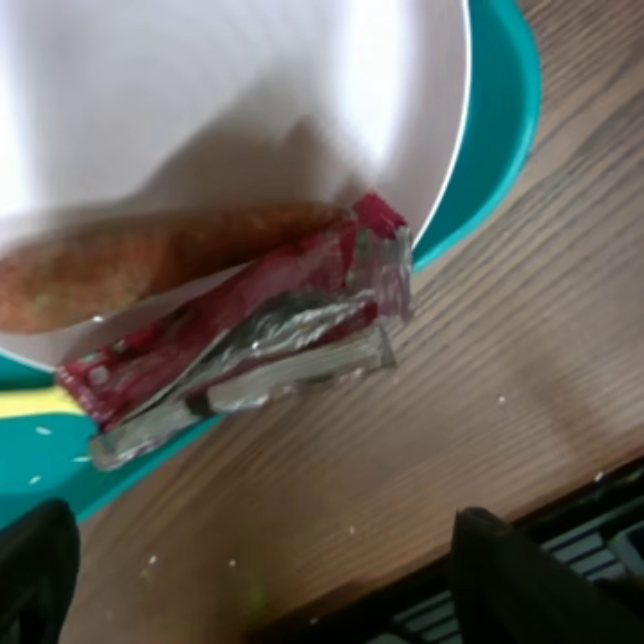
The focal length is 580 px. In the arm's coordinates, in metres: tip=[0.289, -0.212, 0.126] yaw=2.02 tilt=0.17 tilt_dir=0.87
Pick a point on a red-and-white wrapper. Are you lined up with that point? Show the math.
Red-and-white wrapper: at (278, 333)
Spot straight below the gripper: (241, 234)
Offset right in the image: about 0.009 m
Offset up in the image: about -0.010 m
Image right, in the arm's axes = (cos(yaw), sin(yaw)) = (cos(2.02), sin(2.02)) = (-0.434, 0.901)
Image up, in the arm's axes = (-sin(yaw), cos(yaw)) = (-0.901, -0.434)
Move = offset right * image right + offset up * image up = 0.009 * (-0.434, 0.901) + (-0.010) * (-0.901, -0.434) = (0.005, 0.012) m
New position = tip + move = (0.289, -0.212) + (0.005, 0.012) = (0.294, -0.200) m
Distance to move = sqrt(0.005^2 + 0.012^2) = 0.013 m
Lined up (within 0.02 m)? 0.013 < 0.02, so yes
